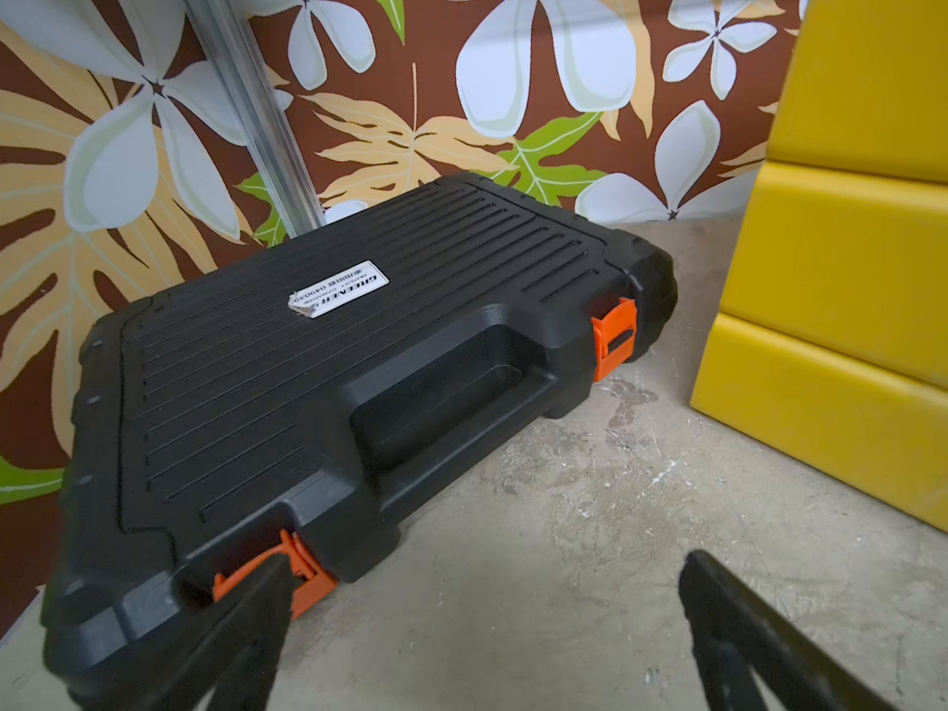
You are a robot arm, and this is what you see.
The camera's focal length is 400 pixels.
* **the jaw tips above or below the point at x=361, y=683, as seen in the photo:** above
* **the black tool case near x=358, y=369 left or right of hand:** left
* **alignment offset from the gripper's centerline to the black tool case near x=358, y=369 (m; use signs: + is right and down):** (-0.075, 0.022)
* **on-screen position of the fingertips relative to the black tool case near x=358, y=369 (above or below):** below
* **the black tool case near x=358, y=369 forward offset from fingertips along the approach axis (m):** 0.132
